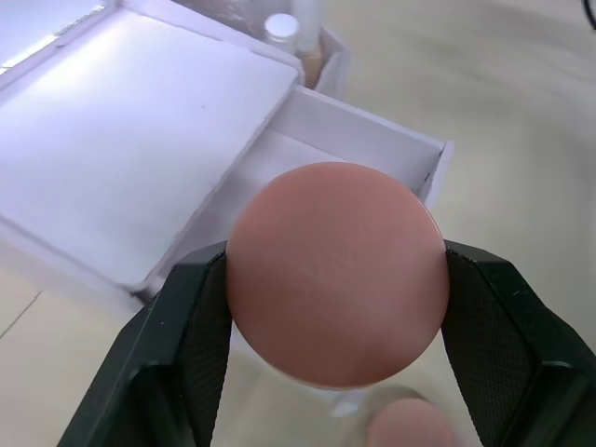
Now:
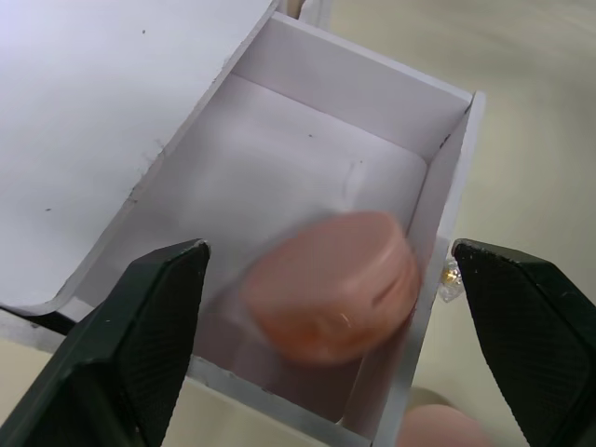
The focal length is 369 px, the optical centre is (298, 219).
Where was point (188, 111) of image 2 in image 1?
[229, 162]
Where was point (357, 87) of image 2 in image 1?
[358, 138]
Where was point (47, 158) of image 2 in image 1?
[139, 193]
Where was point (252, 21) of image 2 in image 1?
[278, 94]
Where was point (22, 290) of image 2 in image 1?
[126, 274]
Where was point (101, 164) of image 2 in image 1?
[173, 197]
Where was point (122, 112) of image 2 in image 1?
[186, 162]
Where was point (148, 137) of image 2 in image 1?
[203, 180]
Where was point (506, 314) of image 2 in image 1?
on the gripper
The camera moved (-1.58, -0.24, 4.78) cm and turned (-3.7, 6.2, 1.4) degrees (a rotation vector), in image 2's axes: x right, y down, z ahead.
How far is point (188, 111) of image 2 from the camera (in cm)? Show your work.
Same point in image 1: (229, 162)
Lens distortion: small
Without the rotation = (229, 162) rotated by (3.7, -6.2, -1.4) degrees = (184, 138)
Disparity in y = 138 - 111 = 27 px
Pixels from centre = 138 - 219 = -81 px
Depth = (focal length * move down - pixels from centre * move ahead) / disparity = (369 * (-0.24) - (-81) * 4.78) / 27 = (-88.56 - (-387.18)) / 27 = 298.62 / 27 = 11.1 cm
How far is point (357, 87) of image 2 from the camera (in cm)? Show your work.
Same point in image 1: (358, 138)
Lens distortion: small
Without the rotation = (358, 138) rotated by (3.7, -6.2, -1.4) degrees = (316, 113)
Disparity in x = 316 - 357 = -41 px
Pixels from centre = 316 - 298 = 18 px
Depth = (focal length * move right - pixels from centre * move ahead) / disparity = (369 * (-1.58) - 18 * 4.78) / (-41) = (-583.02 - 86.04) / (-41) = -669.06 / (-41) = 16.3 cm
